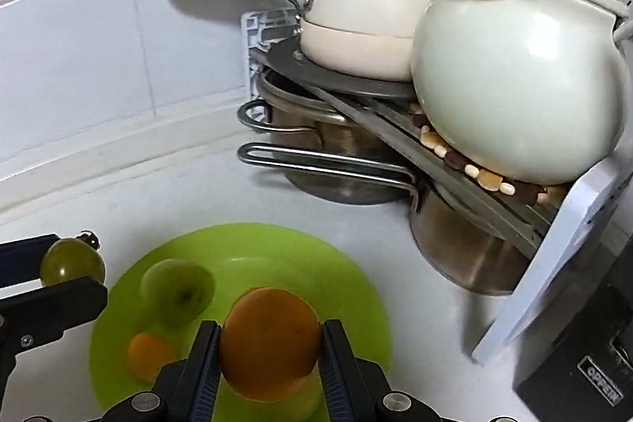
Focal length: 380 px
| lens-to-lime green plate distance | 0.329 meters. |
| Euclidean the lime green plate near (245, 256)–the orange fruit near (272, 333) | 0.228 meters. |
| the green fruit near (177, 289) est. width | 0.049 meters. |
